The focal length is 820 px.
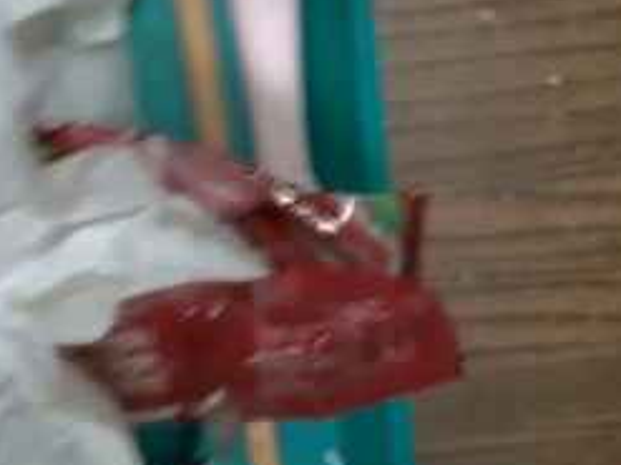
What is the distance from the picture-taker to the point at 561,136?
22.1 centimetres

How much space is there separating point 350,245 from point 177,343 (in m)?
0.042

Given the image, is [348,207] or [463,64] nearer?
[348,207]

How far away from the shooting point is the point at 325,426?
216mm

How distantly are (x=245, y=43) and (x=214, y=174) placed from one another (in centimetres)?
4.2

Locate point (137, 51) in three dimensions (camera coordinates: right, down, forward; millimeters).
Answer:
(-37, -40, 202)

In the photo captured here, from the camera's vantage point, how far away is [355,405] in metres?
0.174

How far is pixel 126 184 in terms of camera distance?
17.1 cm

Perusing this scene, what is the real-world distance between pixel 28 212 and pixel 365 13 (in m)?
0.084

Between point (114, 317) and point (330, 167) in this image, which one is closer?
point (114, 317)

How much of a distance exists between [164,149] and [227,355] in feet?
0.143

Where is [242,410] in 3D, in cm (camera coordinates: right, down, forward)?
(-1.4, 3.8, 18.0)

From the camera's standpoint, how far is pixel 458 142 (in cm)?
21.9

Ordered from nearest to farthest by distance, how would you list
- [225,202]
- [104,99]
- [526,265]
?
[225,202] → [104,99] → [526,265]

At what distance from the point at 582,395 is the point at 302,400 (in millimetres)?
97

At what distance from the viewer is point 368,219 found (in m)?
0.179

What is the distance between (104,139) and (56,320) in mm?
38

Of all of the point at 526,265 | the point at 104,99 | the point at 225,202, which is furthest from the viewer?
the point at 526,265

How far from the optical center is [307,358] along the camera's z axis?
174 millimetres

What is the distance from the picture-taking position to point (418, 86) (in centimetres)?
21.6

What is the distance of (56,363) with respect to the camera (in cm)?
18.0

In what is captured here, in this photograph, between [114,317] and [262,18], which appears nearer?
[114,317]

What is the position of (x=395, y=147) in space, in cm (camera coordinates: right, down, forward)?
(2.3, -2.2, 21.7)
